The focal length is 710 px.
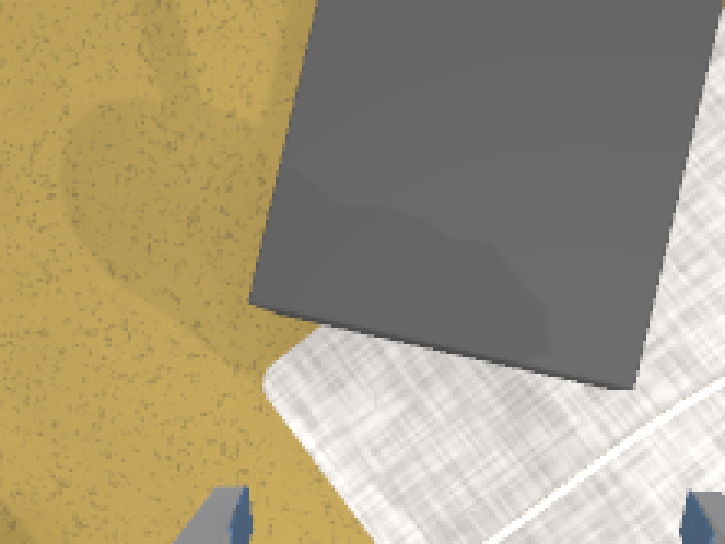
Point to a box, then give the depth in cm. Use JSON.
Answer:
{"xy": [497, 116], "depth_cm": 25.4}

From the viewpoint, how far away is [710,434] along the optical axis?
262mm

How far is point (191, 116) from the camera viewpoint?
0.324 metres

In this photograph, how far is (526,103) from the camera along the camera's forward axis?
9.96 inches

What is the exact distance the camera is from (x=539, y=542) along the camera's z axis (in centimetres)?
26.6
